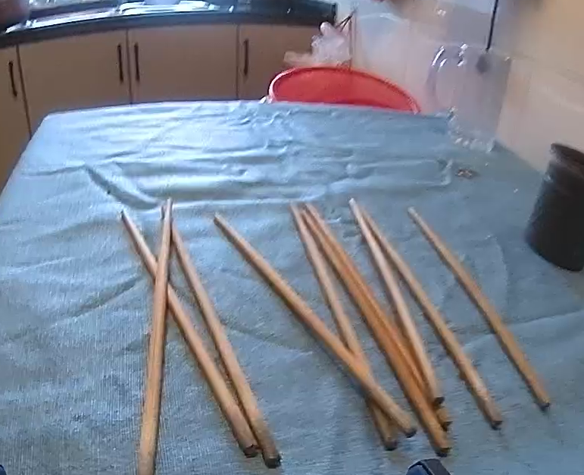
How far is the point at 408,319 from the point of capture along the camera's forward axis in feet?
0.931

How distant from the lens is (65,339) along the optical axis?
9.48 inches

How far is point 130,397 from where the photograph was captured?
215 mm

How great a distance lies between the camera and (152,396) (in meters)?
0.211

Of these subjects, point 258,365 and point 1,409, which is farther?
point 258,365

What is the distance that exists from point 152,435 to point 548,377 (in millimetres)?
253

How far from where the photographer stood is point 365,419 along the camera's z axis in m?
0.226

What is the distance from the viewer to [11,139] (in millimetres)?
1414

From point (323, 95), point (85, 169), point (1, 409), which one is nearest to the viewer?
point (1, 409)

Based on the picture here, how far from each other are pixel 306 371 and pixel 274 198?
8.10 inches

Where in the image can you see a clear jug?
[473, 98]

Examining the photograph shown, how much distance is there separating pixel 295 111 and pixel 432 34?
595mm

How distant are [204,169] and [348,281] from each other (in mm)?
212

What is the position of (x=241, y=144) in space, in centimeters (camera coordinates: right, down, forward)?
(-5.6, -10.8, 53.2)

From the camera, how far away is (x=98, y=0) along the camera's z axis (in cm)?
166.6

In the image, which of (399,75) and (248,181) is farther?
(399,75)

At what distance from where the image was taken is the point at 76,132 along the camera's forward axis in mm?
538

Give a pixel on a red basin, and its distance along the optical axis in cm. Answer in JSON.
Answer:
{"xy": [340, 87], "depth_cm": 114.3}

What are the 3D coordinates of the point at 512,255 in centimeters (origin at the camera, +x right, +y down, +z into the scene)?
(20.8, 0.8, 40.6)
